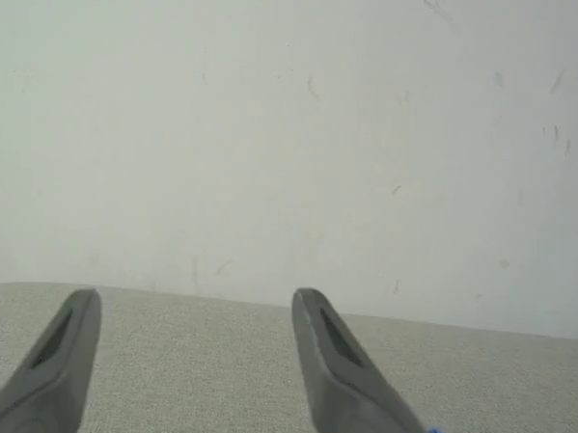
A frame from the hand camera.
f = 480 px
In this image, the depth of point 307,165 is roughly 23.1 inches.
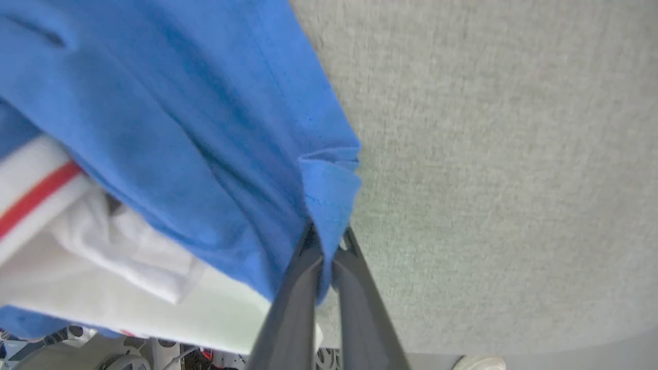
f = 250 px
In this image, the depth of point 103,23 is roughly 3.2 inches.
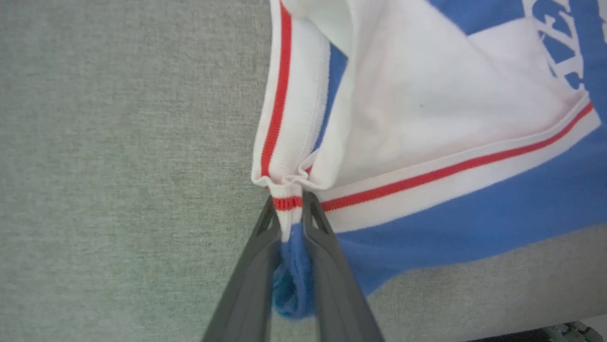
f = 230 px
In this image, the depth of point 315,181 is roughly 3.8 inches.
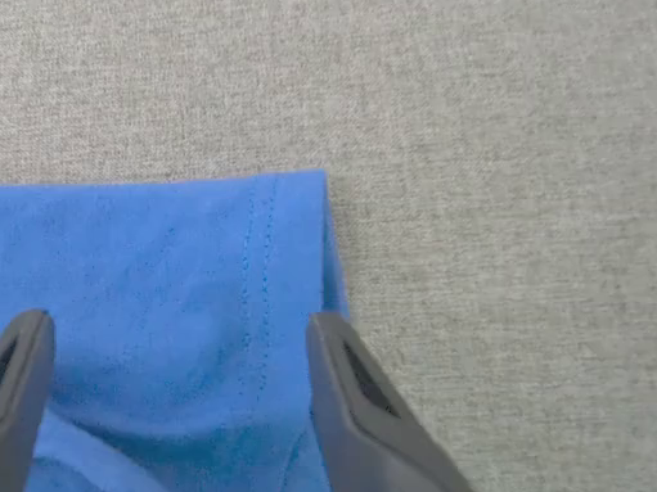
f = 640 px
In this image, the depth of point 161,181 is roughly 6.8 inches.
